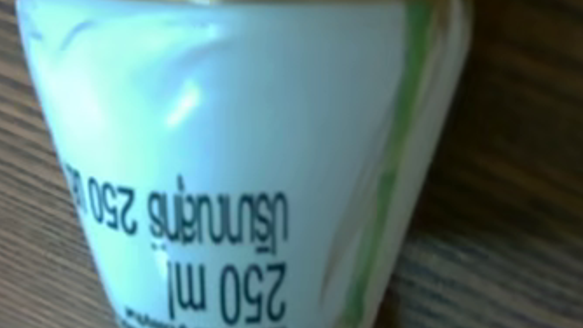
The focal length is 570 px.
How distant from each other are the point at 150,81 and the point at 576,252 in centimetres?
8.0

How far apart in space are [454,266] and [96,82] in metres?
0.075

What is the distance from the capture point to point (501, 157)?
96 mm

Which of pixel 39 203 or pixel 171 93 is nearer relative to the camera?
pixel 171 93

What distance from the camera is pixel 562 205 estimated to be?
0.097 m

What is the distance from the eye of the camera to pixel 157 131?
0.060 m

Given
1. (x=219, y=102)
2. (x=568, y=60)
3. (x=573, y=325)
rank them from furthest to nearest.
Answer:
(x=573, y=325)
(x=568, y=60)
(x=219, y=102)

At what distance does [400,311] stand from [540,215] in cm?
3.3

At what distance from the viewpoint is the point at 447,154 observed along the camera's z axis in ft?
0.321

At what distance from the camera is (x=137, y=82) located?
6.0 cm

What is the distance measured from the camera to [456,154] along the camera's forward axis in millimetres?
98

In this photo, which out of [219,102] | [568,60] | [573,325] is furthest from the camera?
[573,325]

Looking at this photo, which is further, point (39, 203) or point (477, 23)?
point (39, 203)

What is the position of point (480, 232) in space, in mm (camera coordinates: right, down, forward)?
(34, 12, 103)

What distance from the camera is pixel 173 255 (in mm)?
61

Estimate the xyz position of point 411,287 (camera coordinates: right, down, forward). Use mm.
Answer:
(23, 24, 112)

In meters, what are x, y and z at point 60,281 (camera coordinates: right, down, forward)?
(-0.057, 0.029, 0.137)

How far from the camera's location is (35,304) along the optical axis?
0.469 ft

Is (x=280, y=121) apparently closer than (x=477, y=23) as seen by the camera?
Yes

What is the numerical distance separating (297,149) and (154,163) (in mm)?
15

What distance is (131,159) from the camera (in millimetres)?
61

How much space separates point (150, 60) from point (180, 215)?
0.017 metres
